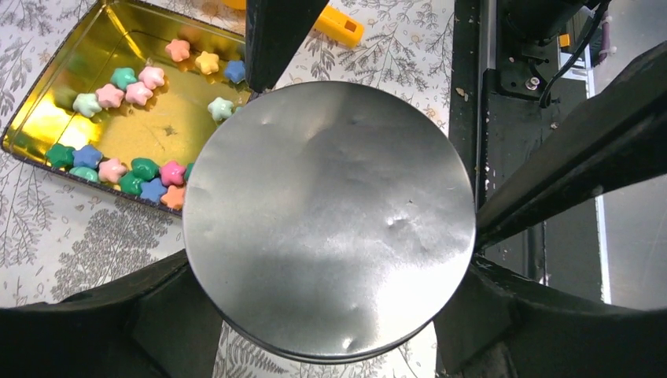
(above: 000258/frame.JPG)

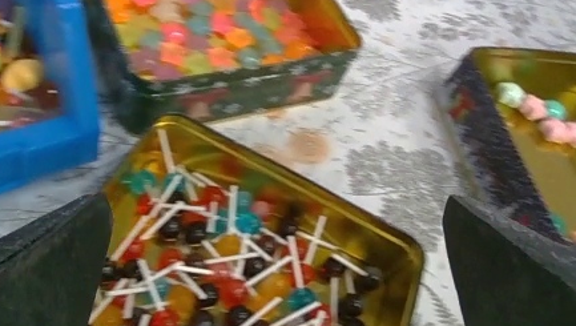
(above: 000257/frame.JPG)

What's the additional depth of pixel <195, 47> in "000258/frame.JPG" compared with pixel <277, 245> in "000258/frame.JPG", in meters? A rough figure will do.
0.26 meters
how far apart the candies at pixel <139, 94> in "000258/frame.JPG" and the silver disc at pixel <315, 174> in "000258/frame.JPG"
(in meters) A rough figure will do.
0.31 meters
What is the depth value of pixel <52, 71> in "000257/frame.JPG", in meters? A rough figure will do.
0.30 meters
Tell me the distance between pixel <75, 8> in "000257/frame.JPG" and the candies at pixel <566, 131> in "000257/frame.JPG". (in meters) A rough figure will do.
0.40 meters
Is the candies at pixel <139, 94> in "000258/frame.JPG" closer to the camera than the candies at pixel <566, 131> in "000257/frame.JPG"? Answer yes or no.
Yes
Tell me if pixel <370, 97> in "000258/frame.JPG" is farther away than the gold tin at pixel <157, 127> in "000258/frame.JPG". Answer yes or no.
No
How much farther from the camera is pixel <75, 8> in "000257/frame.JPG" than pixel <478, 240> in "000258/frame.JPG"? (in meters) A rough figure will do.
0.17 meters
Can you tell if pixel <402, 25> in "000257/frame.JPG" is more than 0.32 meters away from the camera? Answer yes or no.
Yes
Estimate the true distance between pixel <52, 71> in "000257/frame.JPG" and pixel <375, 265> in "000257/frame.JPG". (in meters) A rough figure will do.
0.22 meters
